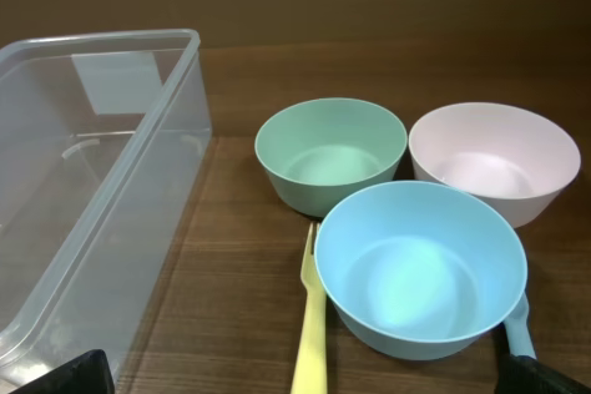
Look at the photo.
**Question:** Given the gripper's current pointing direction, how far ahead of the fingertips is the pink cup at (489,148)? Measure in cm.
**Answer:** That'd be 27.9cm.

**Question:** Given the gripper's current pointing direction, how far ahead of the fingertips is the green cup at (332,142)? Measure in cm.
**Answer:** That'd be 30.7cm.

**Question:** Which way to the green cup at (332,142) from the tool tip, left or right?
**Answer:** I'd say right.

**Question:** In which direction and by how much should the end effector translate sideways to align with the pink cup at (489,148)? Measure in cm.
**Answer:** From here, 15.1cm right.

